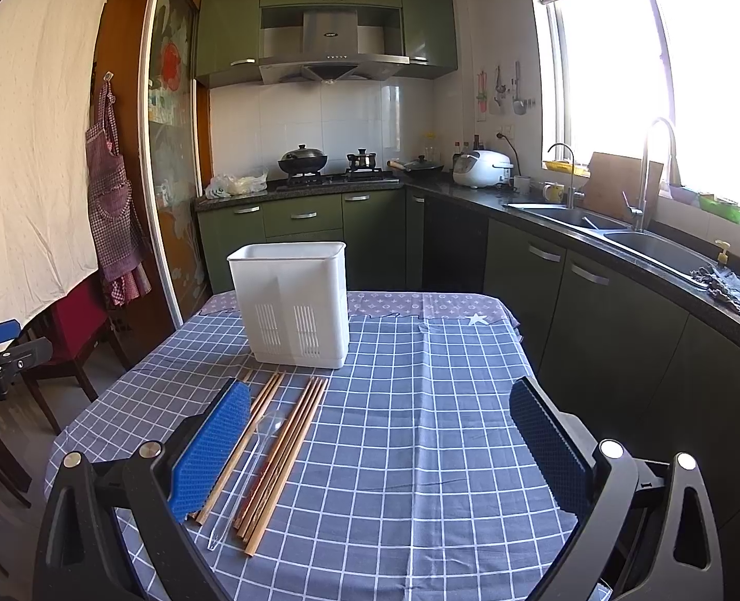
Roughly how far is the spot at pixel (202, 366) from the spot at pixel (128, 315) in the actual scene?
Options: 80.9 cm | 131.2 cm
131.2 cm
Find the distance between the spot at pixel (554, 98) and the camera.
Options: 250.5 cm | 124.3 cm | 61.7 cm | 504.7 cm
124.3 cm
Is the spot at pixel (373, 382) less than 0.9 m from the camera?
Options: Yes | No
Yes
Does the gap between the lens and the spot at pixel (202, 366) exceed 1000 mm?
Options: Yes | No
No
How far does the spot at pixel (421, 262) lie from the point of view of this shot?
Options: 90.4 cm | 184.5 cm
184.5 cm
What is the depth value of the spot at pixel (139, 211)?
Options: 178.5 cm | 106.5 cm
106.5 cm
